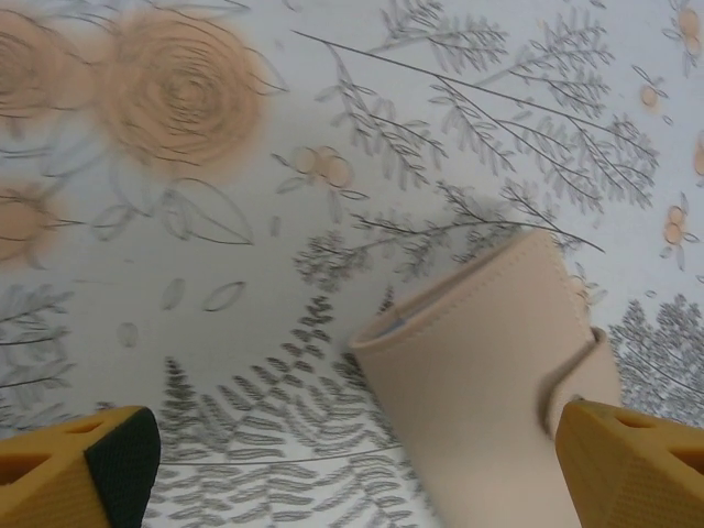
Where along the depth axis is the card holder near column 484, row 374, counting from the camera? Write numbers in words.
Thirteen centimetres
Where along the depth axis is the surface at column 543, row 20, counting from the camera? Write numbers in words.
Sixteen centimetres
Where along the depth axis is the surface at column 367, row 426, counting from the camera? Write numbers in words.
Fourteen centimetres
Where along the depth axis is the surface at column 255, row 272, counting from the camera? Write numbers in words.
Twelve centimetres
